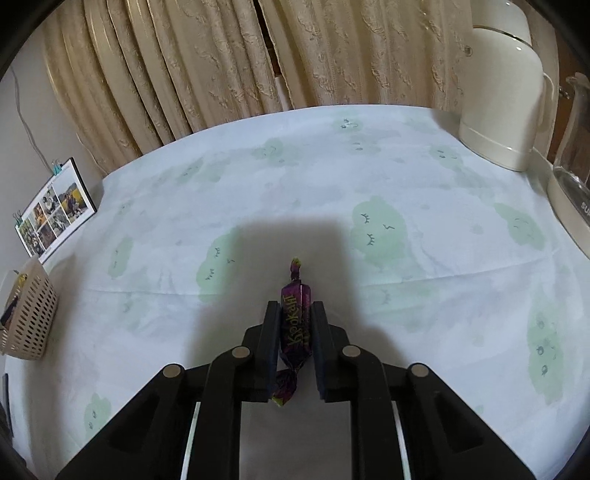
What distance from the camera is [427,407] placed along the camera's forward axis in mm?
47

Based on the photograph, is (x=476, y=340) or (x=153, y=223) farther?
(x=153, y=223)

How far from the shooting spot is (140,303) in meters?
0.159

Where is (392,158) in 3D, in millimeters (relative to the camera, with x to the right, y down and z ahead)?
(109, -101, 217)

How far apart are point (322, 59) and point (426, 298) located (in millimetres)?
675

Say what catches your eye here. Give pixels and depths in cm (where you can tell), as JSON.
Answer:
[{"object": "tablecloth", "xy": [332, 177], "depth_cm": 21.2}, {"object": "glass jug", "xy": [575, 147]}, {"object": "cream kettle", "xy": [505, 99]}, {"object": "twist-wrapped candy", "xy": [294, 321], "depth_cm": 11.2}]

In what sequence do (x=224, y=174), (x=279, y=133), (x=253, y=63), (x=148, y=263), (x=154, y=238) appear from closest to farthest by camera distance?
(x=148, y=263), (x=154, y=238), (x=224, y=174), (x=279, y=133), (x=253, y=63)

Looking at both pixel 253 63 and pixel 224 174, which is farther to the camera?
pixel 253 63

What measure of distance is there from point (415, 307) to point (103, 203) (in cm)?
55.7

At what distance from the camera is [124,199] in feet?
1.050

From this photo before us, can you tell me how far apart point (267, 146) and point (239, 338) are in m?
0.255

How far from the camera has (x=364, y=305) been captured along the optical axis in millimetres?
125

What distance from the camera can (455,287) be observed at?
0.381ft

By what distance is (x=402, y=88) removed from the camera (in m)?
0.586

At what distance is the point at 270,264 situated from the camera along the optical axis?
0.160 metres

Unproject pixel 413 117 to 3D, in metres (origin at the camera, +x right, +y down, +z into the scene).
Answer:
(0.189, -0.208, 0.275)

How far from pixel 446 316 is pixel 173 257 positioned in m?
0.217

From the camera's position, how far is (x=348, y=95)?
643 mm
